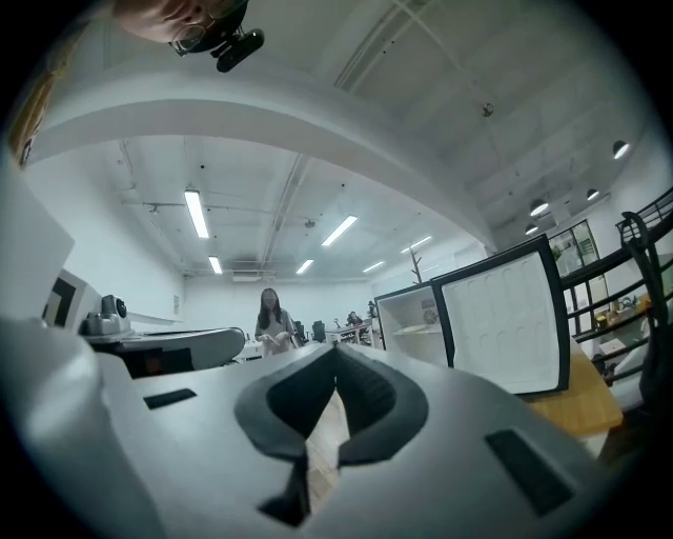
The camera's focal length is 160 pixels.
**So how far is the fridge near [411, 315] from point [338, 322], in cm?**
504

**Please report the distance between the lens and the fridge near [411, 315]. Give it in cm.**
88

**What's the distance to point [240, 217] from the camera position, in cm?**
298

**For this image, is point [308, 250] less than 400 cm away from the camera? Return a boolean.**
False

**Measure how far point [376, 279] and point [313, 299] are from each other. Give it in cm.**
259

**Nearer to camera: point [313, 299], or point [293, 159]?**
point [293, 159]

